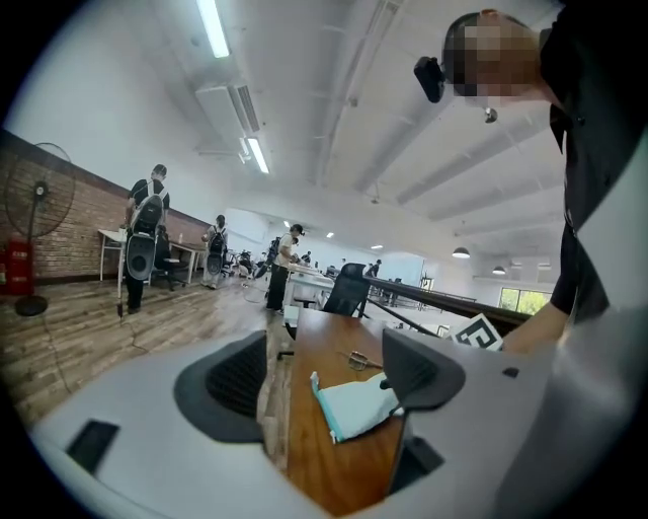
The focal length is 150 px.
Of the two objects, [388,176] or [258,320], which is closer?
[258,320]

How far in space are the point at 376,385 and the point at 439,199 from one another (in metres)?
4.915

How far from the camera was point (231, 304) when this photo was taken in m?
2.290

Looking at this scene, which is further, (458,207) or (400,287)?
(458,207)

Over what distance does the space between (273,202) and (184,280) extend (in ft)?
9.824

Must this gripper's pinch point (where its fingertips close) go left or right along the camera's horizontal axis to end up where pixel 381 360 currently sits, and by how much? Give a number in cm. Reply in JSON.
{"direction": "right", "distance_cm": 21.7}

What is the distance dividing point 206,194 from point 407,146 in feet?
14.646

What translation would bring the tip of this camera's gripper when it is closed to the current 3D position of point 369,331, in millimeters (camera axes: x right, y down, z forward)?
(248, 376, 677)

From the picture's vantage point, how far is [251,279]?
4.614 metres

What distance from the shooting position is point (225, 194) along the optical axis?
3852mm

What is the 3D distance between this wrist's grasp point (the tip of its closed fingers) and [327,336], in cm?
62.6

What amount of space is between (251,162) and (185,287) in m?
3.229

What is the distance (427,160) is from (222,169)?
4957 mm

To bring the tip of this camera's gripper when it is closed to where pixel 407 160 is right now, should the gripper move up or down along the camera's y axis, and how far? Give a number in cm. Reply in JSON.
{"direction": "up", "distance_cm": 211.1}

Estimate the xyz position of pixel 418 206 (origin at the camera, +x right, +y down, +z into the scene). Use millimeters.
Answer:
(3023, -1573, 4262)

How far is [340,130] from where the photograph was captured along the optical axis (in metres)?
2.308

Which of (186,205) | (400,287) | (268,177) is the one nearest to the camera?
(400,287)

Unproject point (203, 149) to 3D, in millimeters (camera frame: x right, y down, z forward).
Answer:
(-2513, -2222, 2292)

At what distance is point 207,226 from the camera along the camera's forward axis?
352.8cm

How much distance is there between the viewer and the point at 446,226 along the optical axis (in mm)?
4590

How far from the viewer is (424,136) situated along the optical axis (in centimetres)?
182.5

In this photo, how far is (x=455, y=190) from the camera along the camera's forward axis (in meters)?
2.951

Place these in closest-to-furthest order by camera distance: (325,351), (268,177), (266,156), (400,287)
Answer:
(325,351)
(400,287)
(266,156)
(268,177)

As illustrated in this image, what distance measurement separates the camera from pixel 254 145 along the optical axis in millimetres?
2162

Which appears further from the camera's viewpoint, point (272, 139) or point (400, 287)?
point (272, 139)

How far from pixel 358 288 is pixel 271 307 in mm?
1981

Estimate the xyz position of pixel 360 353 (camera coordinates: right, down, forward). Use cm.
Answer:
(15.1, 39.2, 54.2)
